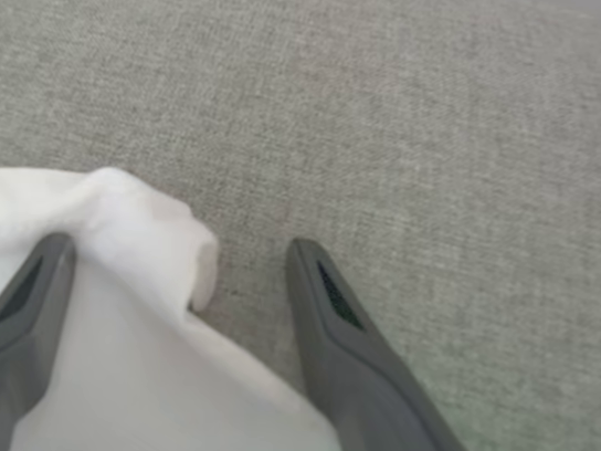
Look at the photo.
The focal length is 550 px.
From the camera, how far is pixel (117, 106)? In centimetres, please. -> 12.3 centimetres.
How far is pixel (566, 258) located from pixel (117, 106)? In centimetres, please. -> 10.7 centimetres.
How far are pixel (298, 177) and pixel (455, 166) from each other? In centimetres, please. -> 3.6 centimetres.
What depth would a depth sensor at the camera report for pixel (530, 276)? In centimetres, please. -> 13.1 centimetres.
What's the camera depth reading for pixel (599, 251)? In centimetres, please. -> 13.7 centimetres.
